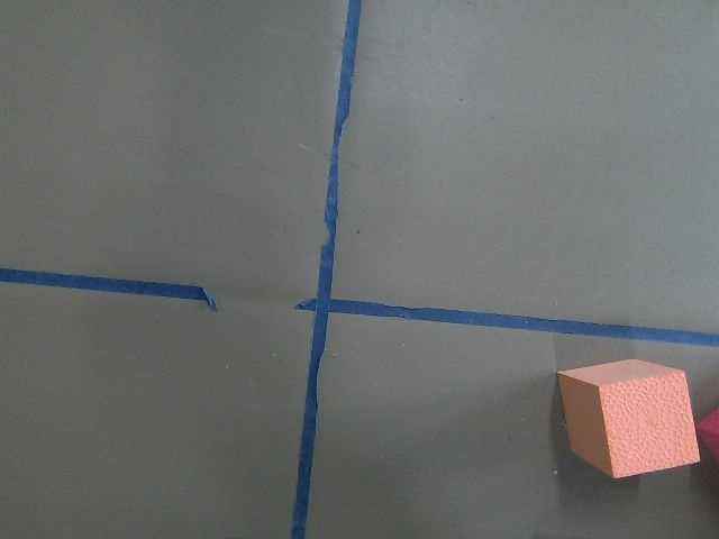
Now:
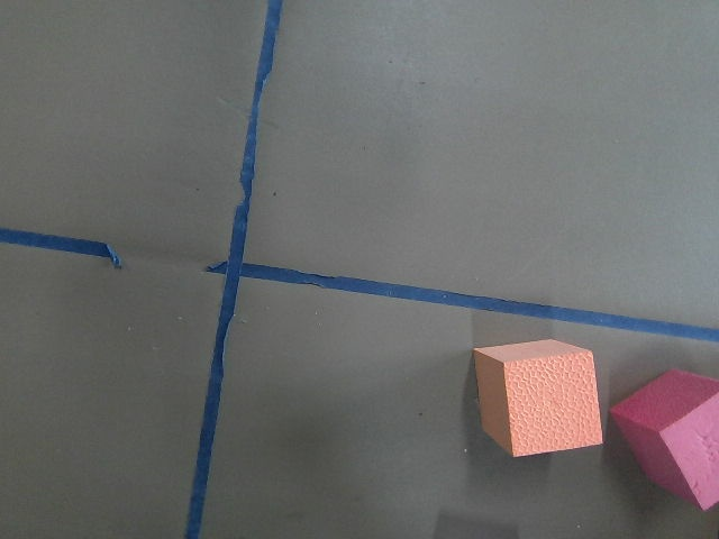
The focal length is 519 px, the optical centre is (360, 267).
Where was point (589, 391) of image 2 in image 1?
[683, 410]
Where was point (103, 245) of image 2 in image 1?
[199, 289]
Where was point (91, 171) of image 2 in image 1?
[185, 219]
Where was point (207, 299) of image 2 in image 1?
[299, 335]
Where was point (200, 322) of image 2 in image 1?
[293, 358]
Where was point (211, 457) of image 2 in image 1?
[310, 489]
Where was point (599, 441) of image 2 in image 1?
[696, 459]
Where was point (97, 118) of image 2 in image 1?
[188, 169]
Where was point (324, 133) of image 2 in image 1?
[401, 170]
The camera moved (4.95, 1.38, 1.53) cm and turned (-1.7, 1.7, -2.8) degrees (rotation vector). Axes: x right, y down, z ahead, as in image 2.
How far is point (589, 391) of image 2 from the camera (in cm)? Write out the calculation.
In image 1: (683, 410)
Lens distortion: small
Corrected for the turn = (683, 410) rotated by (1.7, -1.7, 2.8) degrees = (653, 406)
Shift in x = 653 - 589 = 64 px
Pixels from centre = 653 - 360 = 293 px
Depth = (focal length * move right - pixels from centre * move ahead) / shift = (519 * 4.95 - 293 * 1.53) / 64 = (2569.05 - 448.29) / 64 = 2120.76 / 64 = 33.1 cm
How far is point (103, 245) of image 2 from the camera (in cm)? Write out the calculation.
In image 1: (199, 289)
Lens distortion: small
Corrected for the turn = (199, 289) rotated by (1.7, -1.7, 2.8) degrees = (182, 265)
Shift in x = 182 - 103 = 79 px
Pixels from centre = 182 - 360 = -178 px
Depth = (focal length * move right - pixels from centre * move ahead) / shift = (519 * 4.95 - (-178) * 1.53) / 79 = (2569.05 - (-272.34)) / 79 = 2841.39 / 79 = 36.0 cm
